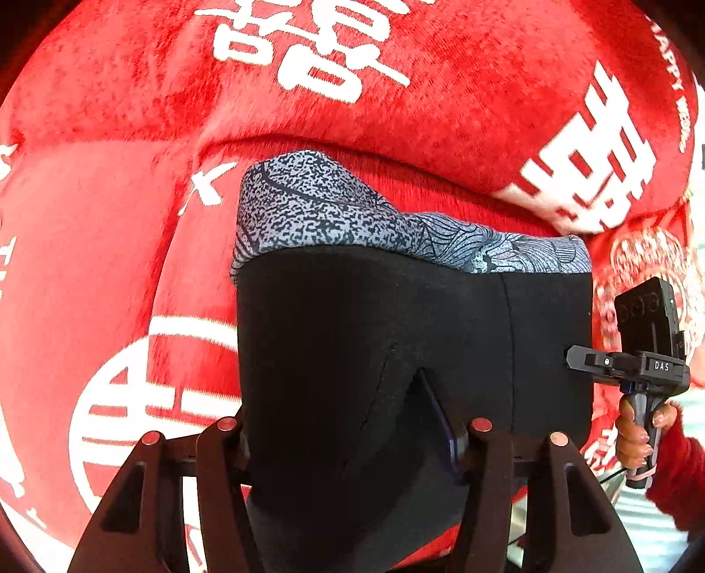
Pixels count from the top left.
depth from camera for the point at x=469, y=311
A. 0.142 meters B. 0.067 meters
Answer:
A
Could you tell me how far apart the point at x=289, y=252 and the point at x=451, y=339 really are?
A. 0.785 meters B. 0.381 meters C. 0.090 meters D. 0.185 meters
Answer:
C
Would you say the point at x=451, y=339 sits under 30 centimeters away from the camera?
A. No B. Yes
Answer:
B
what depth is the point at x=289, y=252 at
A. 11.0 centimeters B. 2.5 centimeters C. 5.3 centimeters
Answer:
A
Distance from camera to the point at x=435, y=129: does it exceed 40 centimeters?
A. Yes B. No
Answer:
B
